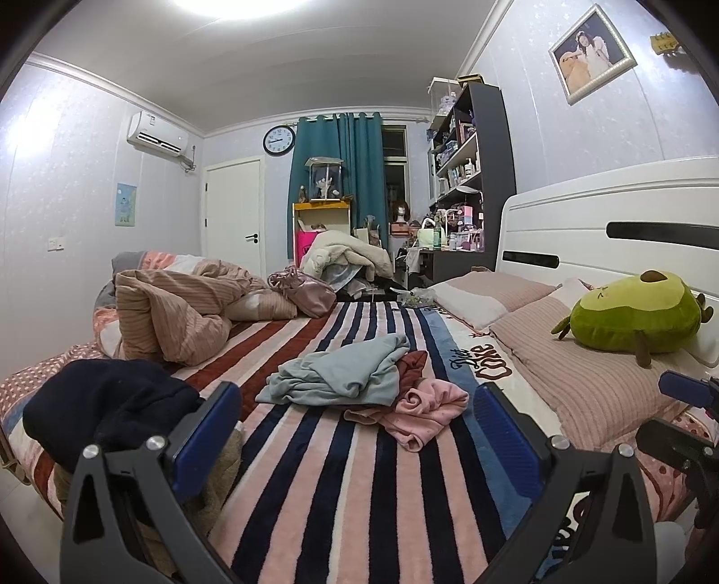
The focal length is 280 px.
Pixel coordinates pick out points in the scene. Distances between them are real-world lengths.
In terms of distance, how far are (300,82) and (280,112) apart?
0.69m

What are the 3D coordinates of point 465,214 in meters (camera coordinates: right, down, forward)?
(0.892, -0.741, 2.089)

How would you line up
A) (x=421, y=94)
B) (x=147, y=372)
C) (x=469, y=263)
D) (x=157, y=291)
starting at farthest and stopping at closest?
(x=421, y=94) → (x=469, y=263) → (x=157, y=291) → (x=147, y=372)

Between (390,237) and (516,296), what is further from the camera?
(390,237)

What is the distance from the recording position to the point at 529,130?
3.779ft

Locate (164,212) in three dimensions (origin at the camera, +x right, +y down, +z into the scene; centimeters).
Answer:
(-219.4, -102.9, 242.7)

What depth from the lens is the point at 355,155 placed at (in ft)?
9.31

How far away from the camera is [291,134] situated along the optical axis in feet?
9.46

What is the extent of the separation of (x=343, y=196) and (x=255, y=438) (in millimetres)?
2868

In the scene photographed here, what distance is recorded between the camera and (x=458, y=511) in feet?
0.81

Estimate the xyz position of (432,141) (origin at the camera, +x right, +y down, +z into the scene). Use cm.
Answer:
(81.1, -176.9, 255.1)

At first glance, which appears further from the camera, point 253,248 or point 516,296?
point 253,248

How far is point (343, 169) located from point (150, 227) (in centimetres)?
224.9

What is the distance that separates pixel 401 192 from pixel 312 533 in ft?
10.81

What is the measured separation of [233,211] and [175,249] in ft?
2.94

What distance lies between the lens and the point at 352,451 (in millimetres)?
383

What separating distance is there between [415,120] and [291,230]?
2060 millimetres

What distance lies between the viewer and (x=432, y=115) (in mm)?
2459

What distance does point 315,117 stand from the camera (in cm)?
280.0

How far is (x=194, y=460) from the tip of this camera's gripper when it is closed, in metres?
0.08

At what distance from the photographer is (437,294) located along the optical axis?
134.3 centimetres

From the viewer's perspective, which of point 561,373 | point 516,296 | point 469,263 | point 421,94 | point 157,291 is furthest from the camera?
point 421,94

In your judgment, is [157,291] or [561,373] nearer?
[561,373]

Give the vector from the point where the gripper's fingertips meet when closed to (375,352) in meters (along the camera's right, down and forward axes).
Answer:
(0.030, 0.054, 0.362)

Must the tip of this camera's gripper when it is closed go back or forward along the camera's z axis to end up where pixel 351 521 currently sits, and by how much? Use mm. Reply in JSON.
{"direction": "forward", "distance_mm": 117}

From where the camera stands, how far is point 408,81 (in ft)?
7.06

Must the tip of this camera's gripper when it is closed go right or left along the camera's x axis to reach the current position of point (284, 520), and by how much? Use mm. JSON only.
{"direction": "left", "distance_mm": 87}
